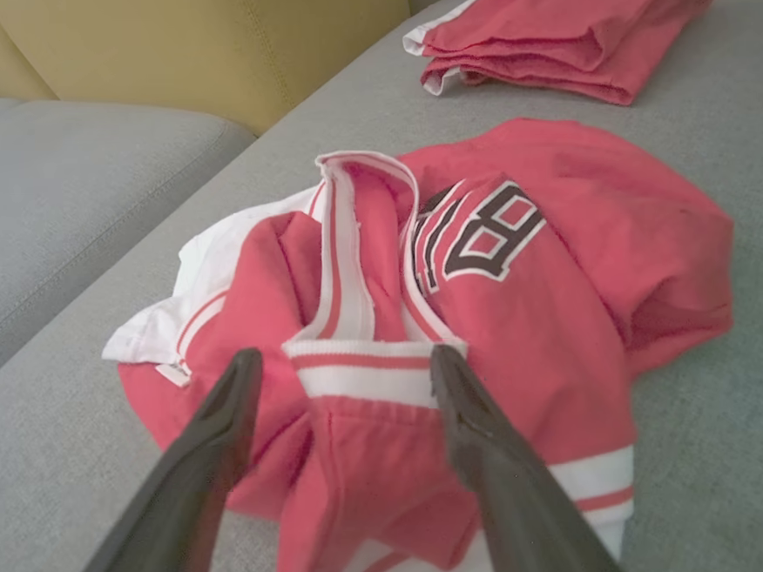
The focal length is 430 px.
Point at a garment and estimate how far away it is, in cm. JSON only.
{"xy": [578, 41], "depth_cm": 25.5}
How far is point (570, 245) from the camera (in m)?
0.167
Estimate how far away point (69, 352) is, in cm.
29.3
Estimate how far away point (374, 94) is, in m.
0.378
